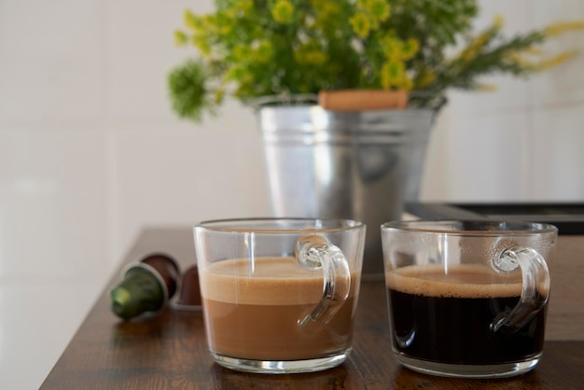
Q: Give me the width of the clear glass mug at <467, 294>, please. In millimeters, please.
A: I'd put it at 83 millimeters.
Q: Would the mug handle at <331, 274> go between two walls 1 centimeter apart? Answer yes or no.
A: no
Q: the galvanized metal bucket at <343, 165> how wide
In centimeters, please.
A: Maybe 12.7 centimeters.
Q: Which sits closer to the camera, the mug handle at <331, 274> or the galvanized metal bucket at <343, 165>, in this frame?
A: The mug handle, it seems.
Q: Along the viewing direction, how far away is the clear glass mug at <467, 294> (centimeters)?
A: Somewhere near 61.7 centimeters.
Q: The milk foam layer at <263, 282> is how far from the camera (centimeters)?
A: The depth is 63.8 centimeters.
